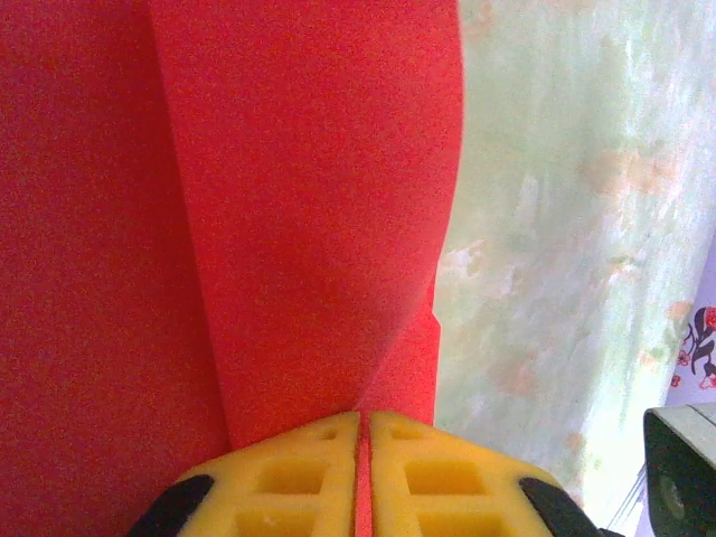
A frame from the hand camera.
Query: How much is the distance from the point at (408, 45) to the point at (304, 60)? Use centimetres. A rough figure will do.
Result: approx 2 cm
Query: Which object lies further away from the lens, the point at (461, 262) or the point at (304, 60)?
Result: The farther one is the point at (461, 262).
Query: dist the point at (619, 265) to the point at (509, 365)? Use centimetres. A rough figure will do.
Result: Close to 12 cm.
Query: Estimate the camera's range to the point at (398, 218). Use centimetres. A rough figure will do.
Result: About 9 cm from the camera.
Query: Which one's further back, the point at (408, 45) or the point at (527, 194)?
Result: Farther: the point at (527, 194)
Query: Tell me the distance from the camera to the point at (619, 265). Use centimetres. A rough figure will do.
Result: Somewhere near 23 cm.
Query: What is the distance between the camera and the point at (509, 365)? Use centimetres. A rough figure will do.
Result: The depth is 15 cm.
